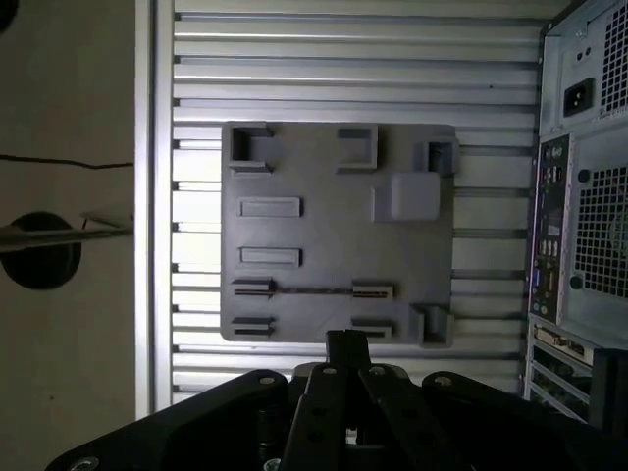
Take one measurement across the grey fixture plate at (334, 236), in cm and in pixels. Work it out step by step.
True size ≈ 21.6 cm
Opposite edges: (221, 229), (452, 236)
Size in the image = √((452 - 221)² + (236 - 229)²) = 231 px
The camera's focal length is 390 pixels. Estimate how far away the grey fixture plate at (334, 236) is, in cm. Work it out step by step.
Depth = focal length · true size / size in the image = 390 · 21.6 / 231 = 36.5 cm
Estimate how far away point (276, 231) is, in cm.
36.1
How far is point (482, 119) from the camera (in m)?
0.36
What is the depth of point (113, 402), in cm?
119.4
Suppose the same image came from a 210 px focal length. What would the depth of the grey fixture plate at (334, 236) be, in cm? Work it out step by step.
Depth = focal length · true size / size in the image = 210 · 21.6 / 231 = 19.6 cm
